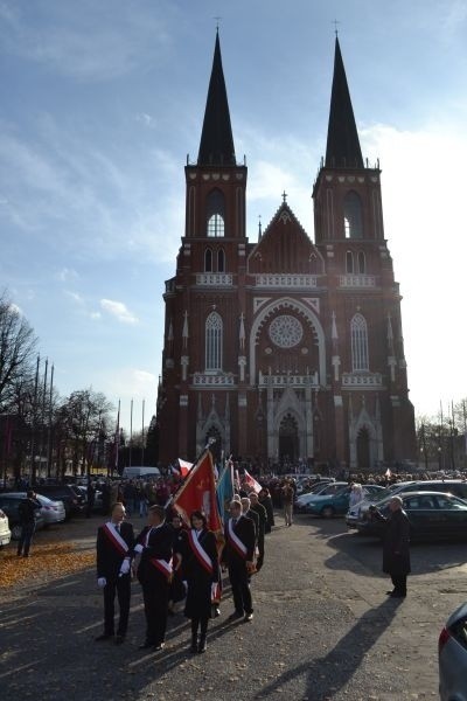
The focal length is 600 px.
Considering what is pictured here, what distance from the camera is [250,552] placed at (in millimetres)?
8836

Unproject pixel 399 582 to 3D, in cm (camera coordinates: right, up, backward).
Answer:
(287, -399, -1028)

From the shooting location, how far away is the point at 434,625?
27.5 feet

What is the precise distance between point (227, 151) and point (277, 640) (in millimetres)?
51260

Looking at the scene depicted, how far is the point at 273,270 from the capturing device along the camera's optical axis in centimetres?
5141

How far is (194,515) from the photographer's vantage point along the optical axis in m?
7.99

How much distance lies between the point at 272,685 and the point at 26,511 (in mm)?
10368

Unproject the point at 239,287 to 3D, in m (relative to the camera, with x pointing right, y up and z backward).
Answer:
(0.54, 5.21, -49.78)

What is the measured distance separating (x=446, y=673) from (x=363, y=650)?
10.8 feet

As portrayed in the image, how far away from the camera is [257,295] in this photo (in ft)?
166

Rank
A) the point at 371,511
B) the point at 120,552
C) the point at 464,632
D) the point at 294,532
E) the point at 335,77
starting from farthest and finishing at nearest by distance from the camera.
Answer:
1. the point at 335,77
2. the point at 294,532
3. the point at 371,511
4. the point at 120,552
5. the point at 464,632

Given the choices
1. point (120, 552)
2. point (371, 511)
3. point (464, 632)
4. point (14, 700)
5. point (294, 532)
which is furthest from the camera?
point (294, 532)

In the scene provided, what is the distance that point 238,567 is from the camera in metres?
8.79

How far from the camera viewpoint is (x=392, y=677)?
20.8 ft

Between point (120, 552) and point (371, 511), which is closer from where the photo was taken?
point (120, 552)

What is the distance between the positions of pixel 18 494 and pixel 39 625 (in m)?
12.6

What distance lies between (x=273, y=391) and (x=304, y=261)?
39.1 feet

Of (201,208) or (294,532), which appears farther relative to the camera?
(201,208)

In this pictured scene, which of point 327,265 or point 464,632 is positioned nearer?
point 464,632

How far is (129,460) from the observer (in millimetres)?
71375

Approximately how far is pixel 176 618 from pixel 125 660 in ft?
7.67

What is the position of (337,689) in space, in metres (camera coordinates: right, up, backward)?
(1.05, -3.40, -5.98)

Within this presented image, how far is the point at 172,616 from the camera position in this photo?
9.30 m
